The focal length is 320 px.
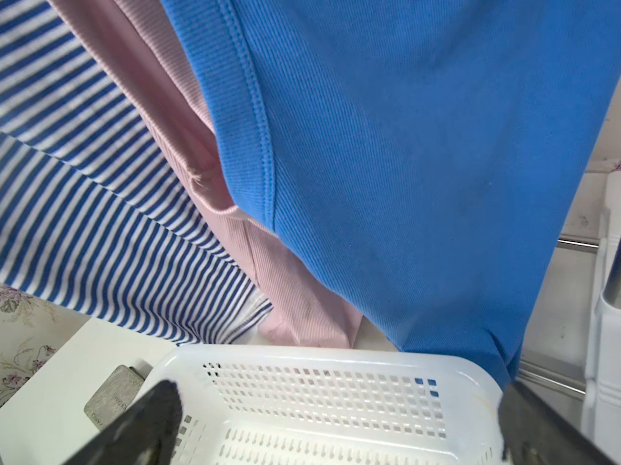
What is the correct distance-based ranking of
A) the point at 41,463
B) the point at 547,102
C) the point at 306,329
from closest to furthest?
the point at 547,102 → the point at 306,329 → the point at 41,463

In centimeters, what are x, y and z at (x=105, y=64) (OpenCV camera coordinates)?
(-10.8, -8.3, 17.5)

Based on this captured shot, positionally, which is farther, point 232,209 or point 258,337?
point 258,337

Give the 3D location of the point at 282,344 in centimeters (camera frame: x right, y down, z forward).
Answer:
(-2.8, 11.4, 36.2)

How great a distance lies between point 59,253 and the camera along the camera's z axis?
237 mm

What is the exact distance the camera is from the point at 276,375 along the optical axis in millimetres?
331

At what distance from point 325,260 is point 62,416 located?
0.565 metres

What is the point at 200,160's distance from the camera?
0.203 meters

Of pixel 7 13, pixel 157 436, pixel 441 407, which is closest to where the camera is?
pixel 157 436

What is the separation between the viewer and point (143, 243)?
0.278 meters

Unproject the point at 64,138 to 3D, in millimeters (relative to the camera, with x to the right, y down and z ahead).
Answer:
(-150, -54, 206)

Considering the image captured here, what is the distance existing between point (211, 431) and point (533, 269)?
0.385m

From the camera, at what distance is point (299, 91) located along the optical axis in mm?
151

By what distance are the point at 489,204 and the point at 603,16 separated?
0.442 ft

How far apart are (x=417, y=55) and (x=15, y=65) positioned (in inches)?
8.72

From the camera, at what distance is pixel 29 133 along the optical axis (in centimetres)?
19.5

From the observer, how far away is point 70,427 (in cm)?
50.8

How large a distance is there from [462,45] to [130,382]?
1.765ft

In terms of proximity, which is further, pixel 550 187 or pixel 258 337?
pixel 258 337

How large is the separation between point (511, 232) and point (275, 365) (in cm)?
24.5

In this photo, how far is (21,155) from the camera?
0.687 ft

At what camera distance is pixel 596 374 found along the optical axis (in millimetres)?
256
